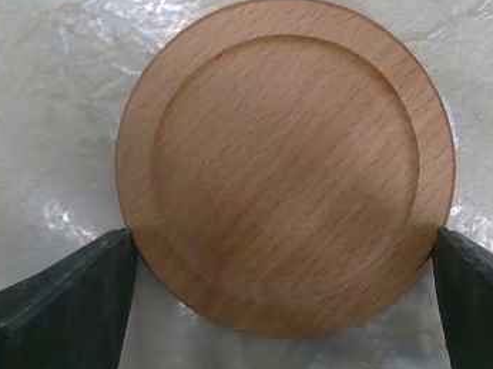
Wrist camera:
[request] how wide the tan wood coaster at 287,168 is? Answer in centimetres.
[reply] 8.8 cm.
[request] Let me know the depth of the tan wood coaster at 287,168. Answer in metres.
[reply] 0.148 m.
